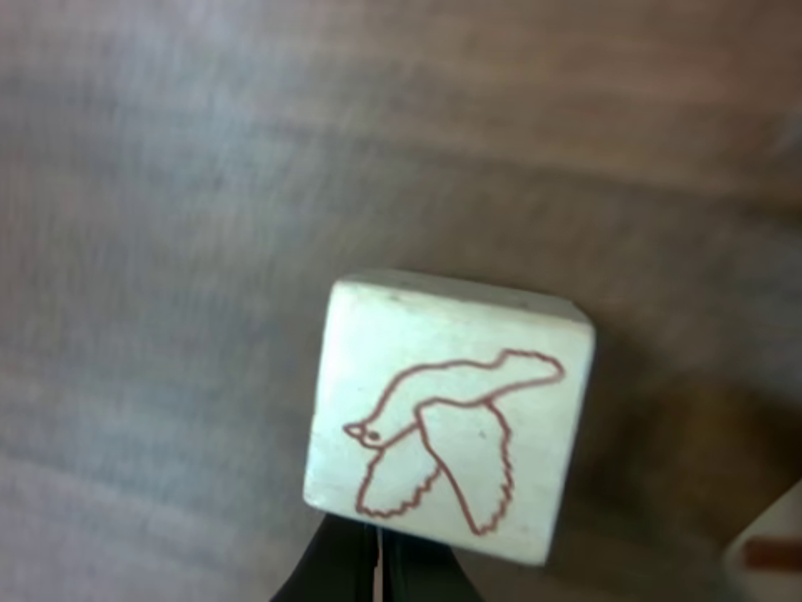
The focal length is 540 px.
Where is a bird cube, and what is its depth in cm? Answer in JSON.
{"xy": [456, 358], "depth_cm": 6.6}
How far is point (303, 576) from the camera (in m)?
0.060
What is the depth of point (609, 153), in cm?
8.3
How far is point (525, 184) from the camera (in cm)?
8.6
